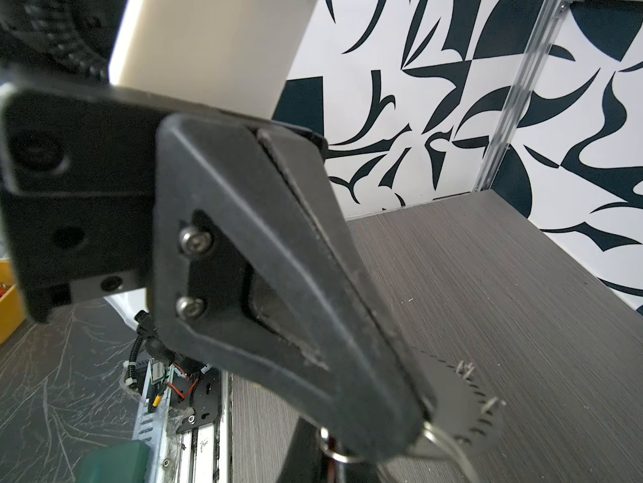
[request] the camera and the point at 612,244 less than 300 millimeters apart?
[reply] no
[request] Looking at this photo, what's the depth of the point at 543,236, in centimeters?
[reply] Depth: 61.0 centimeters.
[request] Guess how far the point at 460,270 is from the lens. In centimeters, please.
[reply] About 55.0 centimeters from the camera.
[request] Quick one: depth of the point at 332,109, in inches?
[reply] It's 22.4 inches away.
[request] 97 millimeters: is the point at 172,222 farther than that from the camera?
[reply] no
